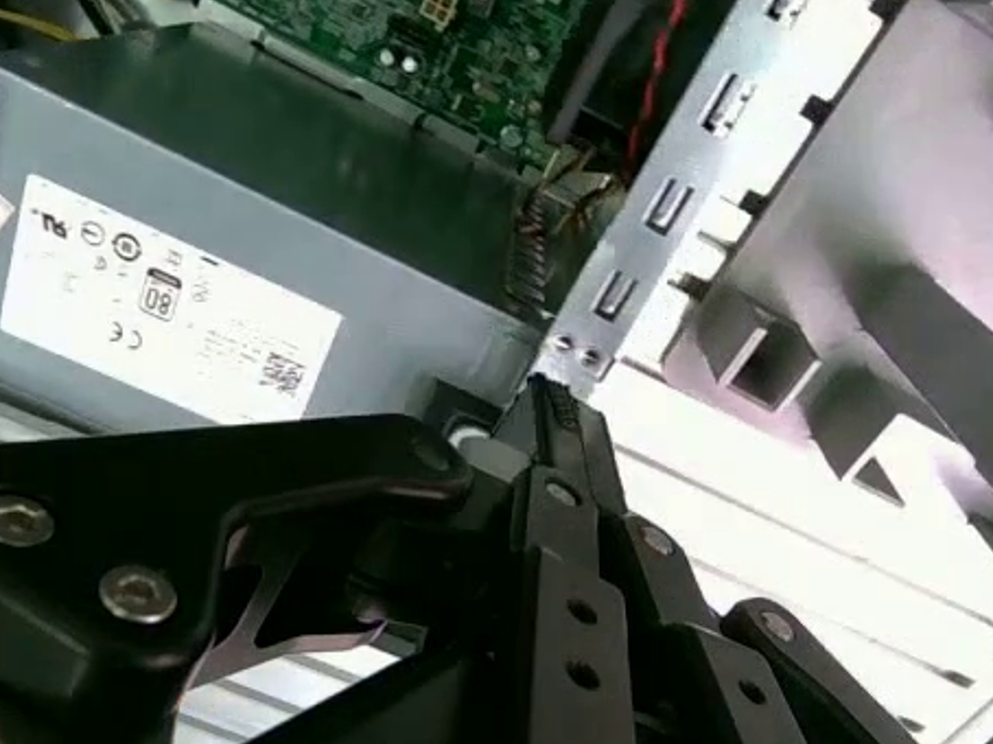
Looking at the picture, what's the actual width of the grey holder block at pixel (762, 357)?
=> ~33 millimetres
